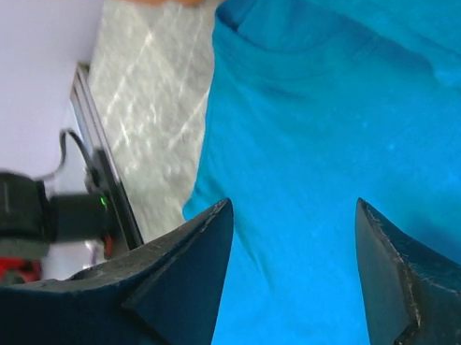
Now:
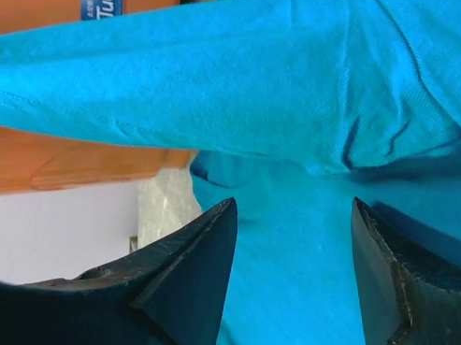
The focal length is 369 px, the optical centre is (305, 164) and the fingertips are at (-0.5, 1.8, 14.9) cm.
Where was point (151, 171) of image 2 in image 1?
out of view
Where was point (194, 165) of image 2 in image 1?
[222, 9]
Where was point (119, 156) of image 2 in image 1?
out of view
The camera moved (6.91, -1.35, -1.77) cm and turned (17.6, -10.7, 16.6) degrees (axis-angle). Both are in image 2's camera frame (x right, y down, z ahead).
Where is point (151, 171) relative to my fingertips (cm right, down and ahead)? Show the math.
In image 1: out of view, so can't triangulate
Estimated depth ~ 35.5 cm
Right of the camera ~ -15.0 cm
Down from the camera ~ 0.7 cm
From the fingertips = (right, down, depth) - fingertips = (-15.0, 0.7, 35.5) - (-0.5, 1.8, 14.9) = (-14.5, -1.1, 20.6) cm
Would closing now pinch that exact spot? no
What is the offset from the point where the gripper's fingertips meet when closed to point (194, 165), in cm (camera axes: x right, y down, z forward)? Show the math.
In image 1: (222, 9)
Lens distortion: small
With the camera's turn undone = (222, 9) rotated by (-17.6, 10.7, -16.6) degrees = (274, 149)
Shift in x = 274 - 194 = 80 px
Pixels from centre = 274 - 305 = -31 px
Depth = (focal length * move right - pixels from centre * move ahead) / shift = (369 * 6.91 - (-31) * (-1.77)) / 80 = (2549.79 - 54.87) / 80 = 2494.92 / 80 = 31.2 cm
Right of the camera = (x - centre x) * depth / focal length = (194 - 305) * 31.2 / 369 = -9.4 cm
Down from the camera = (y - centre y) * depth / focal length = (165 - 164) * 31.2 / 369 = 0.1 cm
From the fingertips = (right, down, depth) - fingertips = (-9.4, 0.1, 31.2) - (-0.5, 1.8, 14.9) = (-8.9, -1.7, 16.3) cm
Would closing now pinch that exact spot? no
